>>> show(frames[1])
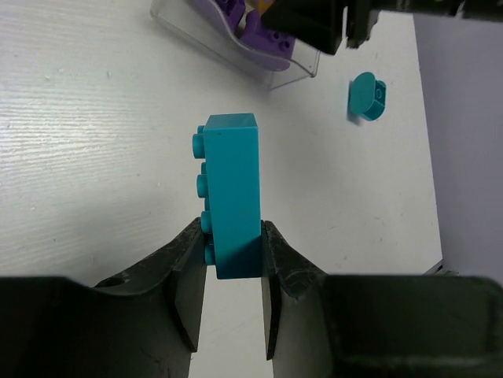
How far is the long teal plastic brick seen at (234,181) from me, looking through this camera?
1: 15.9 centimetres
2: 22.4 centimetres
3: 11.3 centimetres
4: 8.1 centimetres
3: 11.3 centimetres
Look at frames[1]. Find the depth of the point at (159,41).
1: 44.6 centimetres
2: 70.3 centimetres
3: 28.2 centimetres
3: 28.2 centimetres
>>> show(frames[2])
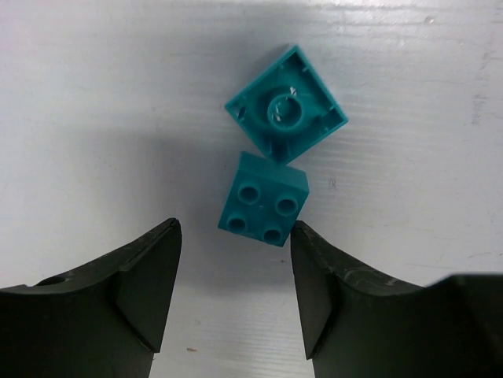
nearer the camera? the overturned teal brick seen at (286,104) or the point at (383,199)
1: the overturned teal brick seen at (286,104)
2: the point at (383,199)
1: the overturned teal brick seen at (286,104)
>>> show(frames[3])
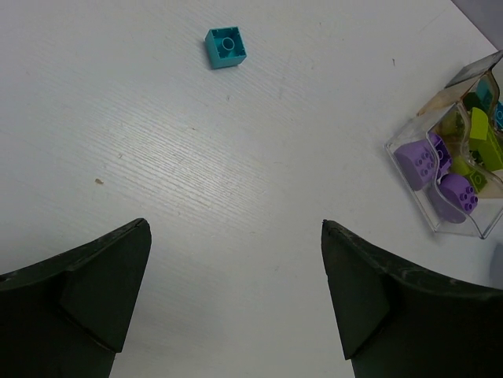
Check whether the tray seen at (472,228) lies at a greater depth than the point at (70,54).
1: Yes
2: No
1: Yes
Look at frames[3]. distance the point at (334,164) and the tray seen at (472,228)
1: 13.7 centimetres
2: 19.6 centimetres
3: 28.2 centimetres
2: 19.6 centimetres
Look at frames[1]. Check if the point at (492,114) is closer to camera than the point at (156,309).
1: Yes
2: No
2: No
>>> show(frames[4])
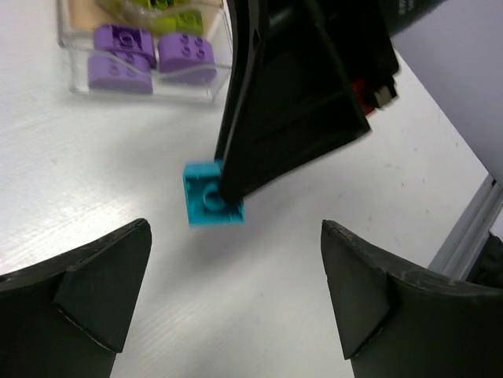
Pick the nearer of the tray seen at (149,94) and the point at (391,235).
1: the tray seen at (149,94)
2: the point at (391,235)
1: the tray seen at (149,94)
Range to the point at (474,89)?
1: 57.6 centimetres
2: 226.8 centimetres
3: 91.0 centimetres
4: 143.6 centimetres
1: 57.6 centimetres
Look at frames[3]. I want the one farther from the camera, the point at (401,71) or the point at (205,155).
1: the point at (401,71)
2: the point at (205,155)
1: the point at (401,71)
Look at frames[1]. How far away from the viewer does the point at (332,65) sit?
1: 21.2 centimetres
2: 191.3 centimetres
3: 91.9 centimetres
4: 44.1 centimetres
4: 44.1 centimetres
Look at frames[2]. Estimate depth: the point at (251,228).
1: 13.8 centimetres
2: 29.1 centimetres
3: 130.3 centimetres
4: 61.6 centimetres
1: 13.8 centimetres
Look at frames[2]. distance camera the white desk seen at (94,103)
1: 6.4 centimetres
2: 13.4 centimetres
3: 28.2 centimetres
2: 13.4 centimetres
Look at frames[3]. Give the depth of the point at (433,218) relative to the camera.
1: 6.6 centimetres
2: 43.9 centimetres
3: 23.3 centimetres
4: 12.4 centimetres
2: 43.9 centimetres
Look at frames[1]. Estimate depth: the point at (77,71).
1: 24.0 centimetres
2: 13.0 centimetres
1: 24.0 centimetres
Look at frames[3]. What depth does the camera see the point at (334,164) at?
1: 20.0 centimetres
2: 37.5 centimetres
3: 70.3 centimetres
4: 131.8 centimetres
2: 37.5 centimetres
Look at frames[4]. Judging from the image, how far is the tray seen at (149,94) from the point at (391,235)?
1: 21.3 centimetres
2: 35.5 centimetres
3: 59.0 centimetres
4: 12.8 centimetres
2: 35.5 centimetres
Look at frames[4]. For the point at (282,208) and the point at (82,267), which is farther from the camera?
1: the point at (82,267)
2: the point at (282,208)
2: the point at (282,208)
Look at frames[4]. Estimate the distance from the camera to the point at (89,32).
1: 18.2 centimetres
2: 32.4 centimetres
2: 32.4 centimetres
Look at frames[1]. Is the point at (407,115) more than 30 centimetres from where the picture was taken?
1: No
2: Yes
2: Yes
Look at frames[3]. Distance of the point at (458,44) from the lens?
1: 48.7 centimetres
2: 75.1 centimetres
1: 48.7 centimetres
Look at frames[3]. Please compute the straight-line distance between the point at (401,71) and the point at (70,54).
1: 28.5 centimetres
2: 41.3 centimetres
2: 41.3 centimetres
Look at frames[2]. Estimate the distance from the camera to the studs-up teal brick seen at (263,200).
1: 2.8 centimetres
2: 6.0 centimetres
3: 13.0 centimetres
3: 13.0 centimetres
